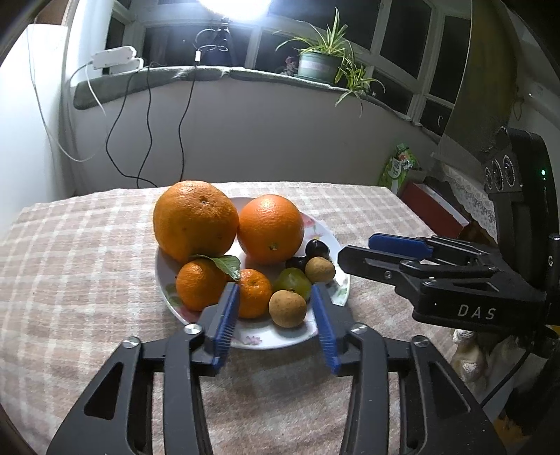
Operator: Could you tell me how far apart the point at (261, 289) and the point at (454, 163) really are?
Robot: 136.9 centimetres
Operator: Tell me the distance from the camera to the point at (290, 413).
Robot: 11.3 centimetres
Operator: i need the depth for the point at (215, 302)
Robot: 14.0 centimetres
Operator: How far into the scene is the point at (393, 328), counting from the camera?
Robot: 18.1 centimetres
Operator: Which has the lower depth value, the point at (98, 233) or the point at (454, 163)?
Robot: the point at (98, 233)
Operator: distance camera the point at (457, 255)
Robot: 12.3 centimetres
Operator: What's the camera depth reading for the point at (261, 289)?
Robot: 15.4 centimetres
